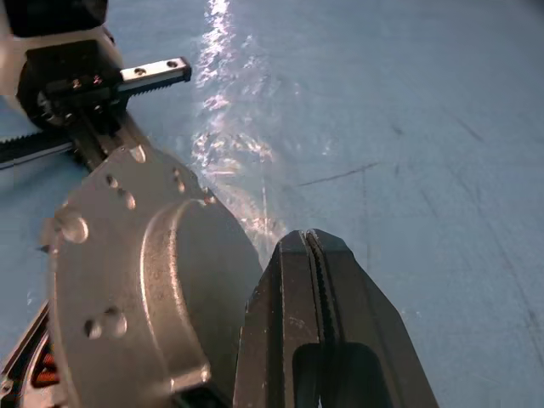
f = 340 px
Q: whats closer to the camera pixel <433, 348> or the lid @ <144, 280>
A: the lid @ <144, 280>
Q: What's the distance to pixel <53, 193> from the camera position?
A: about 19.4 centimeters
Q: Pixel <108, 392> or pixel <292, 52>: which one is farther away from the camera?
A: pixel <292, 52>
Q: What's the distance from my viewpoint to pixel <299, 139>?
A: about 24.3 centimeters
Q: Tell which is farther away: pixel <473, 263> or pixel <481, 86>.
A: pixel <481, 86>
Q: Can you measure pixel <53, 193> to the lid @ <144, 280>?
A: about 15.0 centimeters
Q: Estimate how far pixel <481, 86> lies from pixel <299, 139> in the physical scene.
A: about 21.0 centimeters
